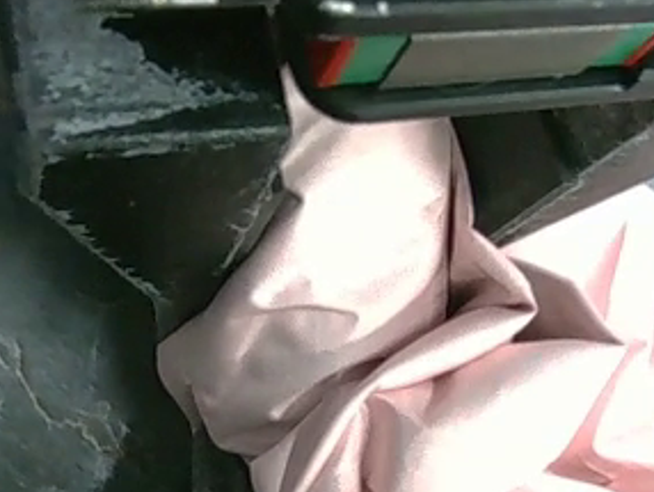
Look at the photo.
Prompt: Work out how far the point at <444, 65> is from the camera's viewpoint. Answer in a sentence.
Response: The picture puts the point at <444, 65> at a depth of 6.9 cm.

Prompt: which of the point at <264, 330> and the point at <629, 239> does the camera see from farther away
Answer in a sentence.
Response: Of the pair the point at <264, 330> and the point at <629, 239>, the one farther out is the point at <629, 239>.

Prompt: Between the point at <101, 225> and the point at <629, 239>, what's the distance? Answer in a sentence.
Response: From the point at <101, 225> to the point at <629, 239> it is 10.4 cm.

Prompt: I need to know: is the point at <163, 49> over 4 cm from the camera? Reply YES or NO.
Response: YES

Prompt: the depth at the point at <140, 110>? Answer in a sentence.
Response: The distance between the lens and the point at <140, 110> is 6.9 cm.

